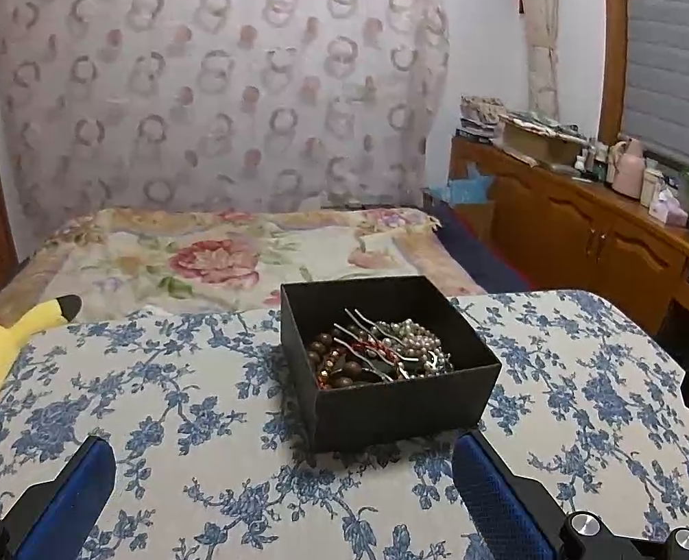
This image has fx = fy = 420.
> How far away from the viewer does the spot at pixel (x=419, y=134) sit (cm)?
220.1
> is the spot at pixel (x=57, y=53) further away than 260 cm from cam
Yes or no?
No
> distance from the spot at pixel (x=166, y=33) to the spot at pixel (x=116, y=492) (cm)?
206.1
